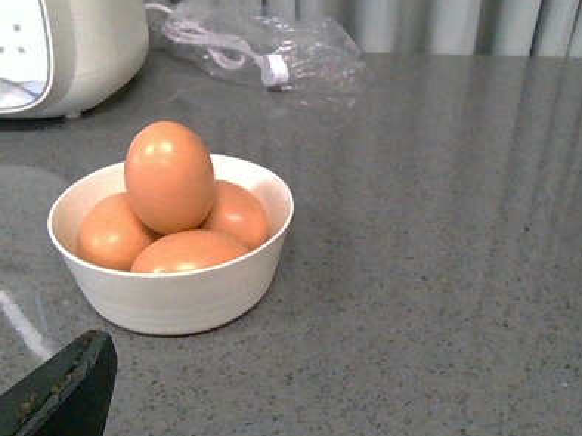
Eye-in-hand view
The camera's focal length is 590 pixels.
sideways alignment to the egg at pixel (169, 166) (m):
left by 0.066
the bowl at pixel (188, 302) lateral side vs the fingertips:
left
TCP approach offset of the bowl (m):
0.128
